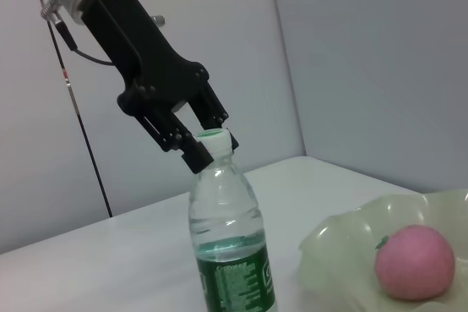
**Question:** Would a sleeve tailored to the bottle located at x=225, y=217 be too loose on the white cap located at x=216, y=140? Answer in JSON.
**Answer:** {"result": "yes"}

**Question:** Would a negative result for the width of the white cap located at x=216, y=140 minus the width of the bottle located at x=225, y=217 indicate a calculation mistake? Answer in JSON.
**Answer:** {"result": "no"}

